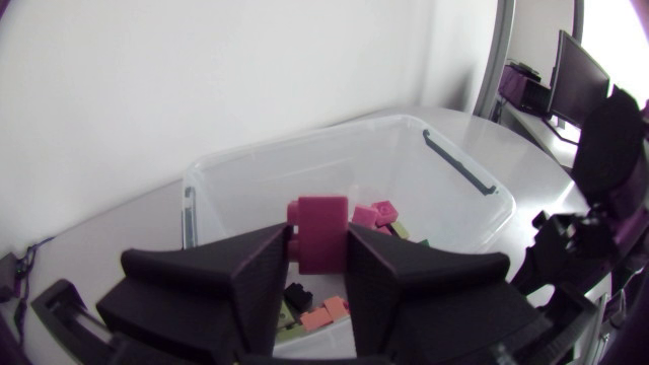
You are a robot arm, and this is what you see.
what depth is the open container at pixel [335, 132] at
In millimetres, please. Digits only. 247
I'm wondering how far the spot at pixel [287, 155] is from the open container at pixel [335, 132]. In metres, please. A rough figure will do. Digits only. 0.06
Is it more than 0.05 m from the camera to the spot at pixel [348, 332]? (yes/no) yes
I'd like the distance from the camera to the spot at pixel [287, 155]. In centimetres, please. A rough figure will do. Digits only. 24
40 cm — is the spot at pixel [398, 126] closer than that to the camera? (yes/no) yes
